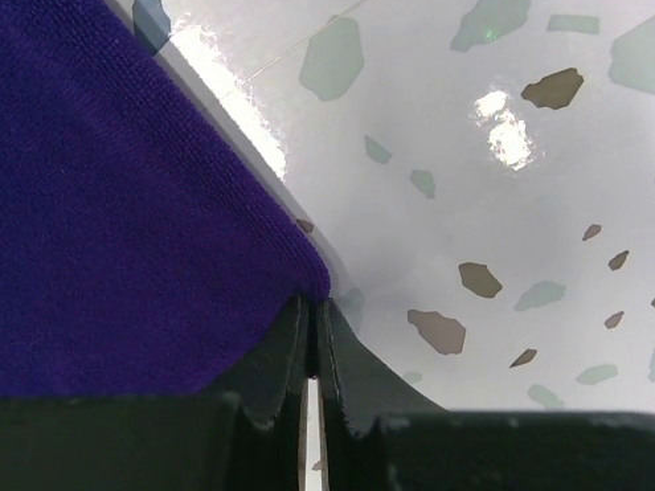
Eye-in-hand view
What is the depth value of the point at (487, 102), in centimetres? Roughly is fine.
about 12 centimetres
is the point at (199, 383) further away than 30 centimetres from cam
no
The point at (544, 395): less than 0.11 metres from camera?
no
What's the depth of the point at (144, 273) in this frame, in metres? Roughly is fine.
about 0.15 metres
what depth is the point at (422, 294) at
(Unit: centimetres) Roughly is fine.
about 15 centimetres
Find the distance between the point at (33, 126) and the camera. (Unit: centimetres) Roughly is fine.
about 13 centimetres
